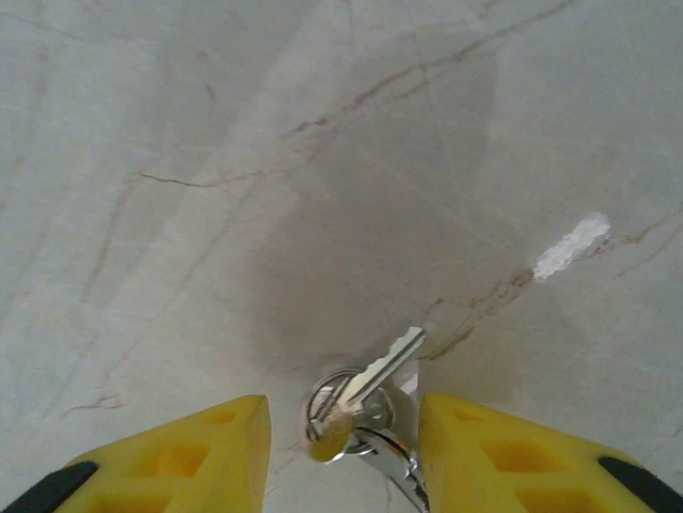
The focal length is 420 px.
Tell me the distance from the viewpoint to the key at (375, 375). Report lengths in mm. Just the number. 89
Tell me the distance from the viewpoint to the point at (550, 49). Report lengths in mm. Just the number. 70
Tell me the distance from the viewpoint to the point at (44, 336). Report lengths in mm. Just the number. 108
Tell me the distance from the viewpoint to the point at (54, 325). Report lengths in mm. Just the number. 106
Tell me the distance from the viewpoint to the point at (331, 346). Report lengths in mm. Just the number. 96
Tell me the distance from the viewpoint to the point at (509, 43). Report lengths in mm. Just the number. 70
